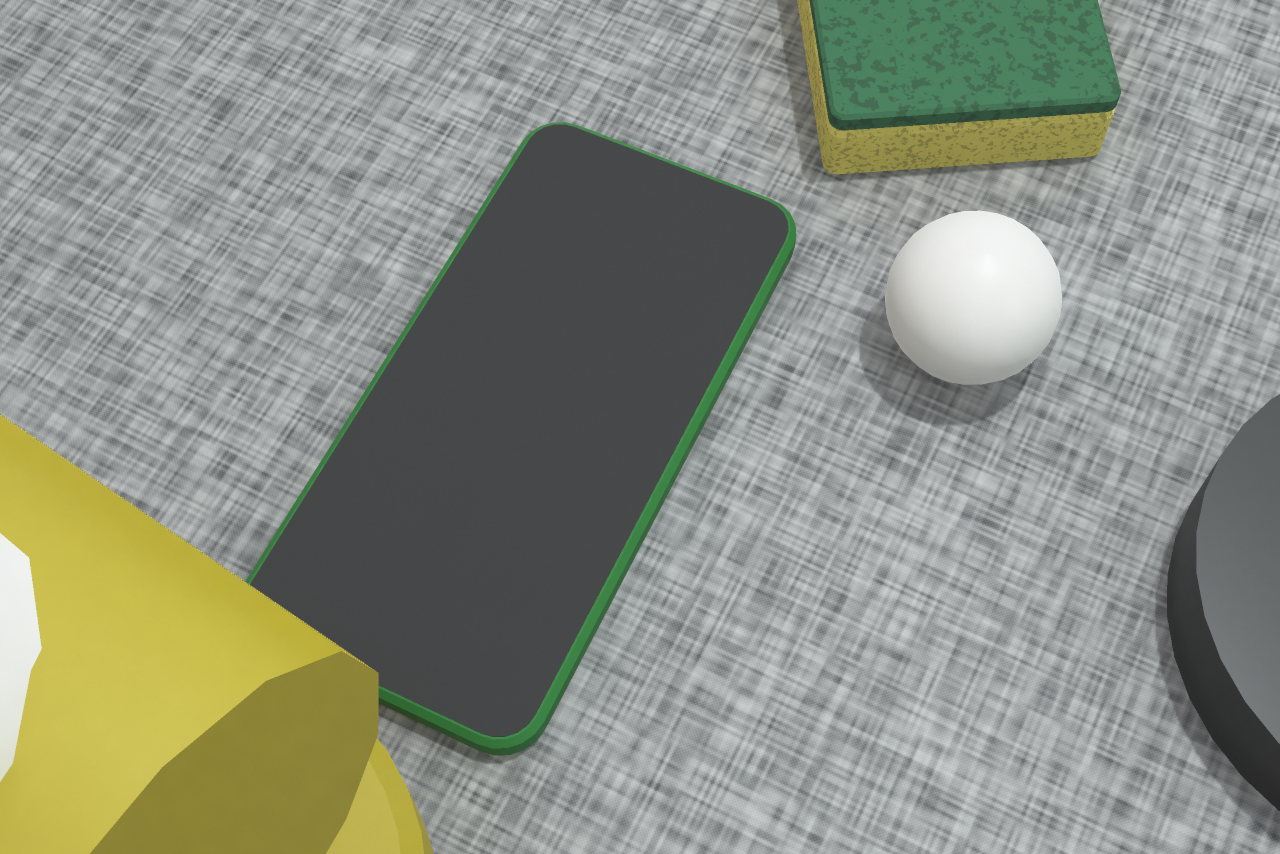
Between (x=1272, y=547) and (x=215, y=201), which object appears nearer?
(x=1272, y=547)

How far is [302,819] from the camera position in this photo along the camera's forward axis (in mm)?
240

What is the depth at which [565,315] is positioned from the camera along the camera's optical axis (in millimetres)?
410

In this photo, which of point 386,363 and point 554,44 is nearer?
point 386,363

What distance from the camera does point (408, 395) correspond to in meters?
0.40

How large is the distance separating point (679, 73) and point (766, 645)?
0.524 ft

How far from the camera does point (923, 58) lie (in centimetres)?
42.3

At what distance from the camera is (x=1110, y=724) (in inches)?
14.56

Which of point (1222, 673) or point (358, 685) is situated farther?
point (1222, 673)

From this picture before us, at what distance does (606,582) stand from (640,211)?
0.322 ft

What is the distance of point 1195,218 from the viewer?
0.43 m

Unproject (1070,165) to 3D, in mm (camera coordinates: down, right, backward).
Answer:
(-66, 109, -438)

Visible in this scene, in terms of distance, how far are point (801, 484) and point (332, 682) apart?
0.630 feet

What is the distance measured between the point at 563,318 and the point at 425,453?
4.7 cm

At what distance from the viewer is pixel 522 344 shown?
40.6 cm

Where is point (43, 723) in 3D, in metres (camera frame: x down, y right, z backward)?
(0.033, -0.067, -0.193)

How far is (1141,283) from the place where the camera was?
421 mm
